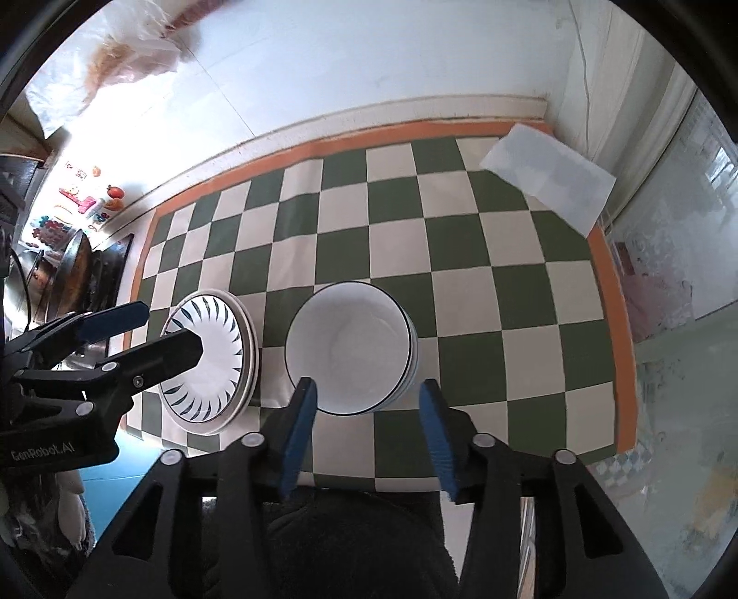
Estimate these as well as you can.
Input: What depth does the camera see the spot at pixel x=341, y=481 at?
Output: 29.3 cm.
Input: I'd like the distance from the camera to the spot at pixel x=300, y=145.
Output: 46.7 cm.
Input: In three-dimensional space, how far apart are the spot at pixel x=570, y=334 and the translucent folded sheet @ x=548, y=180? Write "N/A" for anything that's not in the picture.
Output: 22.8 cm.
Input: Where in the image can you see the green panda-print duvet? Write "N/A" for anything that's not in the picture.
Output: N/A
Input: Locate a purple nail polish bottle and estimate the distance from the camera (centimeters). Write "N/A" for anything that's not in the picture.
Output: N/A
